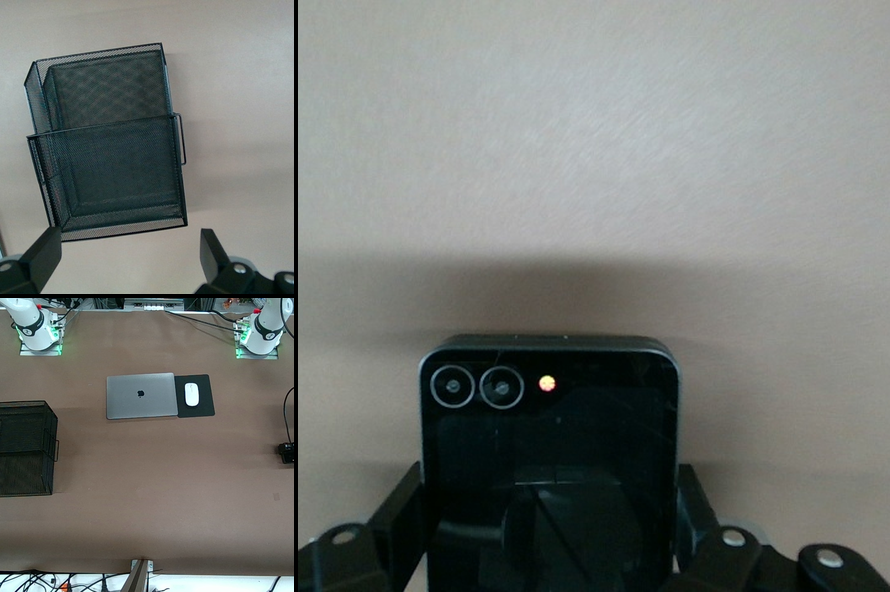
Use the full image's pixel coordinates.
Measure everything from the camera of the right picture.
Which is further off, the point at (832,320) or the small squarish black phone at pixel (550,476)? point at (832,320)
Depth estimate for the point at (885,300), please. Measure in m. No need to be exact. 0.15
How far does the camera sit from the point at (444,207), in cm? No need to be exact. 14
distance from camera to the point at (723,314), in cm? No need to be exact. 15
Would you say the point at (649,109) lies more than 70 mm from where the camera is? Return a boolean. true
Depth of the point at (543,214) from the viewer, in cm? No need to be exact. 14
